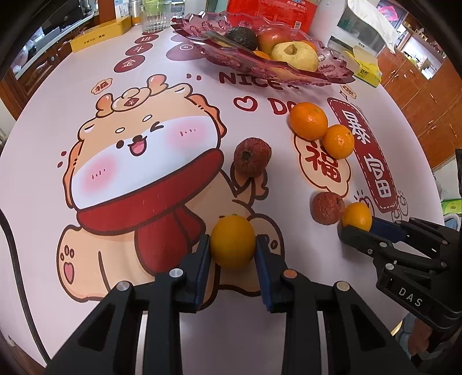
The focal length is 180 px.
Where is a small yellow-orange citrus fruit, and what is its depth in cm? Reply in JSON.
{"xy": [232, 241], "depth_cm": 10.1}
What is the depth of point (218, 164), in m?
0.154
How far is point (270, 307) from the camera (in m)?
0.063
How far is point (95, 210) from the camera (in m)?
0.121
